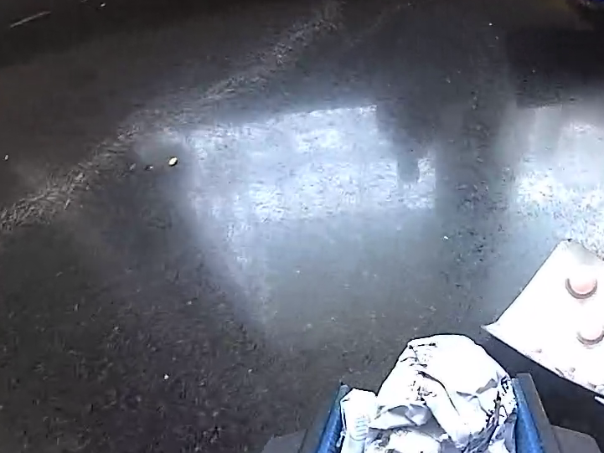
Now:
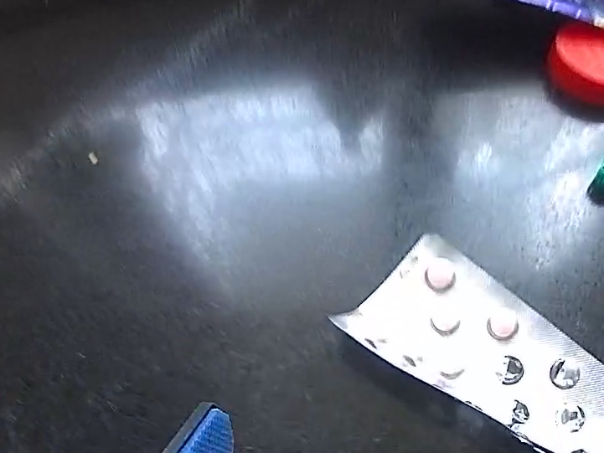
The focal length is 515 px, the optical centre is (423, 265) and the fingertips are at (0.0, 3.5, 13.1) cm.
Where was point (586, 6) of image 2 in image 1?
out of view
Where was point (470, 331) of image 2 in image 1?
out of view
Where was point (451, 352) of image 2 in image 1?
[598, 361]
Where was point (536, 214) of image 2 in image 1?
out of view
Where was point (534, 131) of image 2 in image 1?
out of view
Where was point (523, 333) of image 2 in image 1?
out of view
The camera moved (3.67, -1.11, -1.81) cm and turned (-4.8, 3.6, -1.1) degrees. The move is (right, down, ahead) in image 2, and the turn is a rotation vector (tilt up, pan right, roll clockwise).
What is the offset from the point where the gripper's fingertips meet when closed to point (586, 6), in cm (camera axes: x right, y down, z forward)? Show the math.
Match in image 1: out of view, so can't triangulate
Depth by eye ≈ 24.9 cm
Right of the camera ≈ 9.0 cm
Down from the camera ≈ -14.3 cm
From the fingertips = (right, down, depth) − fingertips = (9.0, -14.3, 24.9) − (0.0, 3.5, 13.1) = (9.0, -17.8, 11.8) cm
Would closing now pinch that exact spot? no
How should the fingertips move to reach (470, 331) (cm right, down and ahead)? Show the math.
Match in image 1: out of view, so can't triangulate
Depth by eye ≈ 19.2 cm
Right of the camera = (x − centre x) × depth ÷ focal length = (470 − 423) × 19.2 ÷ 515 = 1.8 cm
Down from the camera = (y − centre y) × depth ÷ focal length = (331 − 265) × 19.2 ÷ 515 = 2.5 cm
From the fingertips = (right, down, depth) − fingertips = (1.8, 2.5, 19.2) − (0.0, 3.5, 13.1) = (1.8, -1.0, 6.1) cm
Would closing now pinch that exact spot? no
